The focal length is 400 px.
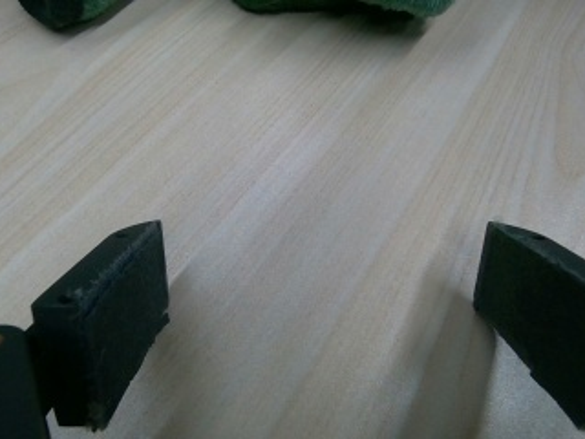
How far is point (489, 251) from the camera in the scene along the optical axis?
86mm

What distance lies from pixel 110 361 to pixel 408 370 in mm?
67

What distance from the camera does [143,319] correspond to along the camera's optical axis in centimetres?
7.8

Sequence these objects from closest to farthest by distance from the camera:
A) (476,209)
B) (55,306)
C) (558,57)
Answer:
(55,306), (476,209), (558,57)

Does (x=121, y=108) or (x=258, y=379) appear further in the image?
(x=121, y=108)

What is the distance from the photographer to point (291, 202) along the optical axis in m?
0.118

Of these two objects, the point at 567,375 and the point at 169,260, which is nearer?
the point at 567,375

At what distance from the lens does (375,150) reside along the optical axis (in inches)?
5.00

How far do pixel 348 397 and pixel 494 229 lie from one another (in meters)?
0.050

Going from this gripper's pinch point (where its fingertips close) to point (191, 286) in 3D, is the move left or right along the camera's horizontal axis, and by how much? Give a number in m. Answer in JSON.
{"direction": "left", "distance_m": 0.035}

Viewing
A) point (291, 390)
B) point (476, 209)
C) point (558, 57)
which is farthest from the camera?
point (558, 57)

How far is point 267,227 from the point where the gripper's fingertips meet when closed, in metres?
0.016

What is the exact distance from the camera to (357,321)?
0.333 feet

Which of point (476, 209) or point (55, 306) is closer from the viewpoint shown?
point (55, 306)

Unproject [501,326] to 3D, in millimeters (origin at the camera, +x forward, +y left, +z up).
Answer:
(84, -44, -23)

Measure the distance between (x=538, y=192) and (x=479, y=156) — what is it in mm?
20

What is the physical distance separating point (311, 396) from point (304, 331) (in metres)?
0.015

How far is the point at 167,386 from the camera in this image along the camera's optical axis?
0.307 feet

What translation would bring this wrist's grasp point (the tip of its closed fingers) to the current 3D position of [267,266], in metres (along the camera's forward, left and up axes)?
(-0.005, 0.015, -0.005)

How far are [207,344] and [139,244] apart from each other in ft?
0.113

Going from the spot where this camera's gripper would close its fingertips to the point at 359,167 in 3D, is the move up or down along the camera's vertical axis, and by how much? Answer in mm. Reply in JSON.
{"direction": "up", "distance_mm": 24}

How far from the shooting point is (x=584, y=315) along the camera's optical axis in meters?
0.062

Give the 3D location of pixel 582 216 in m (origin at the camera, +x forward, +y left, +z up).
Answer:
(0.117, -0.085, 0.001)

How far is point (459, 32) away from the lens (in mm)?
155

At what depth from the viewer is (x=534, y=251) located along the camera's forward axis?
0.073 meters

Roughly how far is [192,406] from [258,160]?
0.072m

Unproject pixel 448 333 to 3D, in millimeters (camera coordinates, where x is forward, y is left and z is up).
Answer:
(100, -39, -29)
